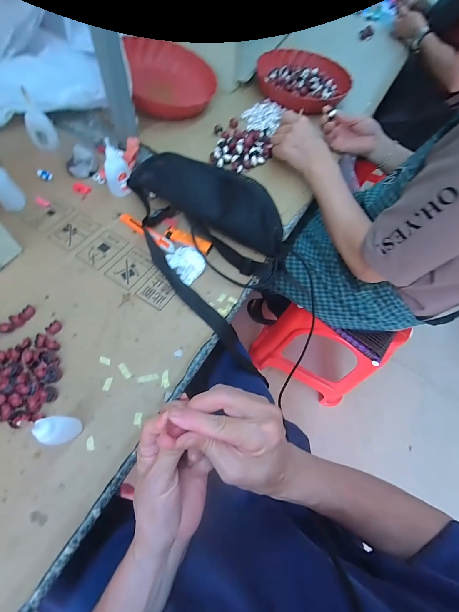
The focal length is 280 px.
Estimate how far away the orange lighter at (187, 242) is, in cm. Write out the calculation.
Endpoints: (165, 231), (210, 250)
Real size ≈ 8.2 cm
Size in the image = √((210 - 165)² + (250 - 231)²) = 49 px
Depth = focal length · real size / size in the image = 280 · 8.2 / 49 = 46.9 cm
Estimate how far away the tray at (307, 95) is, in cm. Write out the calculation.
Endpoints: (256, 65), (348, 93)
Real size ≈ 24.9 cm
Size in the image = √((348 - 256)² + (93 - 65)²) = 96 px
Depth = focal length · real size / size in the image = 280 · 24.9 / 96 = 72.6 cm
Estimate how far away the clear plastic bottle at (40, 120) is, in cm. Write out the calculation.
Endpoints: (21, 86), (56, 149)
Real size ≈ 13.3 cm
Size in the image = √((56 - 21)² + (149 - 86)²) = 72 px
Depth = focal length · real size / size in the image = 280 · 13.3 / 72 = 51.7 cm
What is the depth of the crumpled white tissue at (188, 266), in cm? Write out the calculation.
Endpoints: (175, 248), (199, 277)
Real size ≈ 5.9 cm
Size in the image = √((199 - 175)² + (277 - 248)²) = 38 px
Depth = focal length · real size / size in the image = 280 · 5.9 / 38 = 43.5 cm
